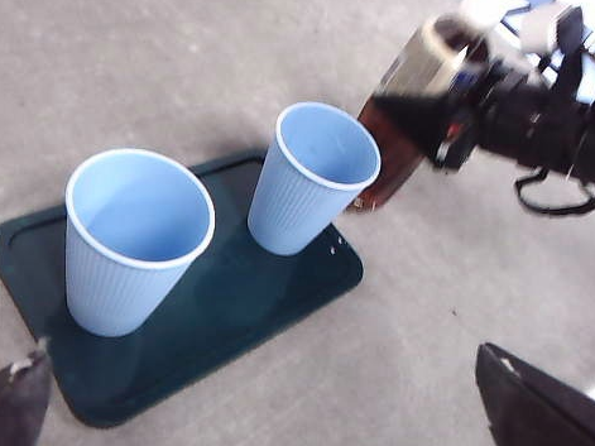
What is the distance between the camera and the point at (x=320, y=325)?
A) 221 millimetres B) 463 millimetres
B
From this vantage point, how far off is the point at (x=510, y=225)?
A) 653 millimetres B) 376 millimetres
A
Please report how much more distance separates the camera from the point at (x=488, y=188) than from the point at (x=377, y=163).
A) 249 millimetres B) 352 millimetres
A
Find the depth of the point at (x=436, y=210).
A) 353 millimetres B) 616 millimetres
B
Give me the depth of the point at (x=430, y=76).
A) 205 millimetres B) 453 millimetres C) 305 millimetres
B
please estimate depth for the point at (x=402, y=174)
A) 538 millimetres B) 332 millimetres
A
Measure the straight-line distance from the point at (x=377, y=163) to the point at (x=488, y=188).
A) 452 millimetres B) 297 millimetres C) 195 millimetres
B
